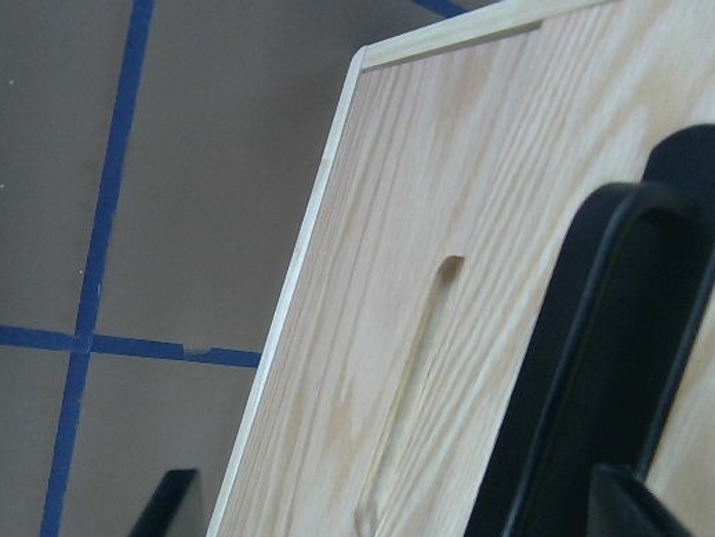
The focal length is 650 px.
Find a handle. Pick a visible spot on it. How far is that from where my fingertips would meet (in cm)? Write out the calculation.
Where the fingertips would meet: pixel (394, 486), depth ~ 15.9 cm
Handle: pixel (645, 245), depth ~ 15.9 cm
Forward = object depth - fingertip depth = 15.9 - 15.9 = 0.0 cm
Right of the fingertips ~ 6.2 cm
Down from the fingertips ~ -5.9 cm
Total distance = sqrt(forward**2 + right**2 + down**2) = sqrt(0.0**2 + 6.2**2 + (-5.9)**2) = 8.6 cm
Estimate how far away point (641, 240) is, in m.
0.16
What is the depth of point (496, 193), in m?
0.23
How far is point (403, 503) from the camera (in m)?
0.24
